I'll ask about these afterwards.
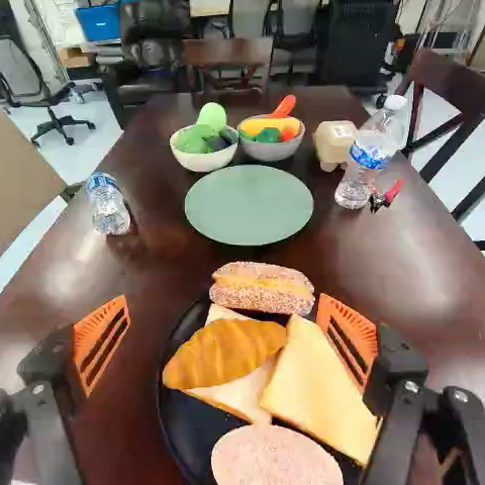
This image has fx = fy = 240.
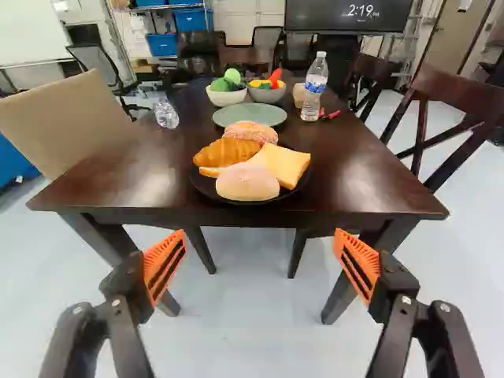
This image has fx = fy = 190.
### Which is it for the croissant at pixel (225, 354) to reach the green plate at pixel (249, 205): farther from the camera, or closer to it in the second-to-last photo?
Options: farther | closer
farther

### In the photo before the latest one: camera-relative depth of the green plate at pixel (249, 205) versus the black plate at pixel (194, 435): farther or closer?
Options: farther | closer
farther

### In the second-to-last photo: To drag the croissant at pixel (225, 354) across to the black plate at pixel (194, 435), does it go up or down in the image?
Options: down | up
down

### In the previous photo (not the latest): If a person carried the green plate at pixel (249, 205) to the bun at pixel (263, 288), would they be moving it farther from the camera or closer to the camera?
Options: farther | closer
closer

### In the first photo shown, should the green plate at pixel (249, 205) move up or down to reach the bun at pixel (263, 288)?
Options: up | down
down

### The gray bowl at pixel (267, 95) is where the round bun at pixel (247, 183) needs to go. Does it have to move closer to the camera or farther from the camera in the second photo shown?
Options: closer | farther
farther

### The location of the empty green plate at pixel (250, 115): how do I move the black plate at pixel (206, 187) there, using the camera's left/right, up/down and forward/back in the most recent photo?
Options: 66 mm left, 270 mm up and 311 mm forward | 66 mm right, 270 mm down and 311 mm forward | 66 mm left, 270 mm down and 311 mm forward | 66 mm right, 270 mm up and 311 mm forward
66 mm right, 270 mm up and 311 mm forward

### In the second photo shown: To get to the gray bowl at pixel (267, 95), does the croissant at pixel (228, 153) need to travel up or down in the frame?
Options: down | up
up

